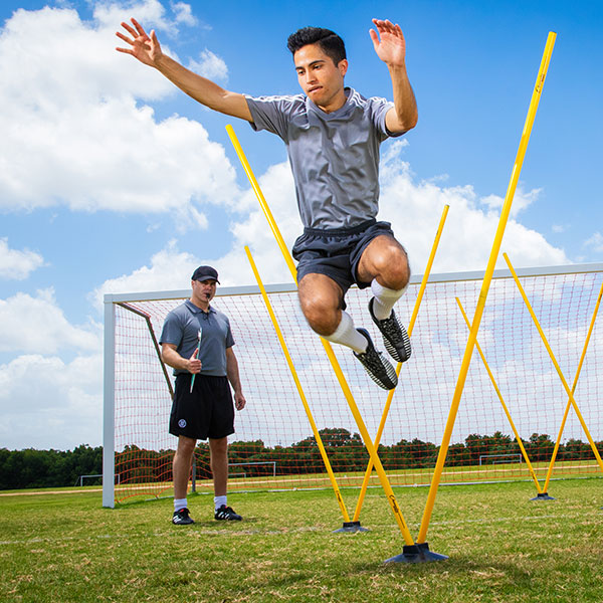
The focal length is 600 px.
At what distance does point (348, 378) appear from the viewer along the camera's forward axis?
8078mm

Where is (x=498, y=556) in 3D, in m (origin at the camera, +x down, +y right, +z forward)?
(1.03, 0.80, 2.43)

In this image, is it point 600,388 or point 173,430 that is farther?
point 600,388

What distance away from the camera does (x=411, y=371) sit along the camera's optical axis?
8461 mm

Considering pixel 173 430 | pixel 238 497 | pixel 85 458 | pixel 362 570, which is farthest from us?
pixel 85 458

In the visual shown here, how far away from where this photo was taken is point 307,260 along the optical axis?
262 cm

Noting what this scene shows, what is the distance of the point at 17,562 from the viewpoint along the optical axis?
283 centimetres

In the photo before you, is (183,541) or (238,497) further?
(238,497)

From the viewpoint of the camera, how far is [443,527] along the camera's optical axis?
340 cm

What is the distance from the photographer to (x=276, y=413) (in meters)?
8.09

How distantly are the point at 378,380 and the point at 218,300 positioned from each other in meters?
5.15

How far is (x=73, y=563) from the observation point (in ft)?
9.00

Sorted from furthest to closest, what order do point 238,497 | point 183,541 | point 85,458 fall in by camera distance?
1. point 85,458
2. point 238,497
3. point 183,541

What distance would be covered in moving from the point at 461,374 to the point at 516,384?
272 inches

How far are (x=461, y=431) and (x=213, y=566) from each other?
21.9 ft

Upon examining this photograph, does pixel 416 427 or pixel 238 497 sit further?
pixel 416 427

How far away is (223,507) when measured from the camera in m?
4.32

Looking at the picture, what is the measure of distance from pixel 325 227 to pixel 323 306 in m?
0.42

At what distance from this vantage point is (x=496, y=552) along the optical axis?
8.26 ft

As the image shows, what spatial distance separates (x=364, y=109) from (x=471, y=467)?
8.35 metres

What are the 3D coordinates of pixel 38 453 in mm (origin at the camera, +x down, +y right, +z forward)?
(5086, -8779, 20031)

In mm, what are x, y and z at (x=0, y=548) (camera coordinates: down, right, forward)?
(1365, -1666, 3318)

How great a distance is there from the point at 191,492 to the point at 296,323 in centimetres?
263
